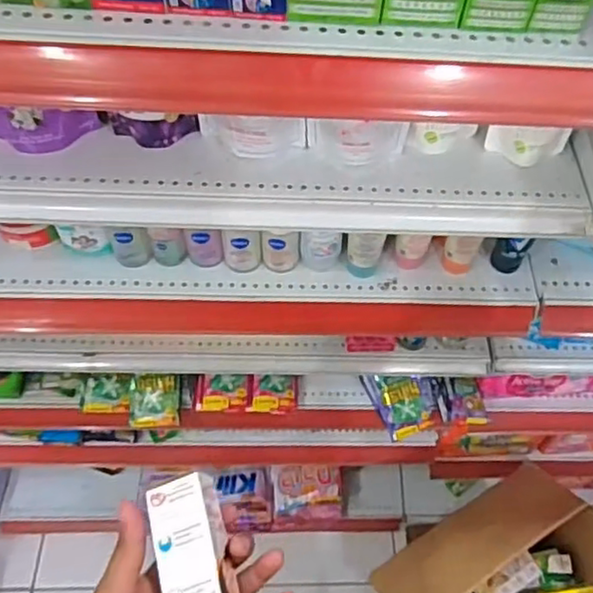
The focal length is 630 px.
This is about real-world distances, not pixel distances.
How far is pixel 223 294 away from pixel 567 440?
2.643 feet

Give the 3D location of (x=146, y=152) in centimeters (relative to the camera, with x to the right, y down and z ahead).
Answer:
(-13.5, -13.2, 57.2)

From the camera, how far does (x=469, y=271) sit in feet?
2.263

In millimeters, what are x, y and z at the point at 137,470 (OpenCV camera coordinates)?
(-374, 407, 1580)

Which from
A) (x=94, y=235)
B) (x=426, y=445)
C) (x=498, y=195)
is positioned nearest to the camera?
(x=498, y=195)

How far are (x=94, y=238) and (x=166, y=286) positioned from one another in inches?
3.55

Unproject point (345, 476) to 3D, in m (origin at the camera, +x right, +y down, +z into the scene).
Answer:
(0.114, 0.404, 1.476)

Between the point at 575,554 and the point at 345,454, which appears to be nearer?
the point at 575,554

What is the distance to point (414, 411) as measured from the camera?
96.2 cm

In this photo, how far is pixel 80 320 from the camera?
2.773 feet

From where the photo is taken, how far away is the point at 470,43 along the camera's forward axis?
1.303 feet

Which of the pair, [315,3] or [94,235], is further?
[94,235]

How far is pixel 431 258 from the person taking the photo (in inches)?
27.54

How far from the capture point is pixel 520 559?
99.5cm

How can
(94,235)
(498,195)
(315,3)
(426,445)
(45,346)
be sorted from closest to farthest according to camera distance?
(315,3) → (498,195) → (94,235) → (45,346) → (426,445)

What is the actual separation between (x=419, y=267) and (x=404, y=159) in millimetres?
161

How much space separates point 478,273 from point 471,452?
584mm

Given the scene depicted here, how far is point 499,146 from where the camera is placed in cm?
56.2

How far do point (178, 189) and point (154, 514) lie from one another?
0.259 metres

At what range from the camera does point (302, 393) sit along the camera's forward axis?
3.238 feet

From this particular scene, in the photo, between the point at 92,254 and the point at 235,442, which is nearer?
the point at 92,254

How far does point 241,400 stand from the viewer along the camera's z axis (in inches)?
38.17

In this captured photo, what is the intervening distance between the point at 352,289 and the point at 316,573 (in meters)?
1.010
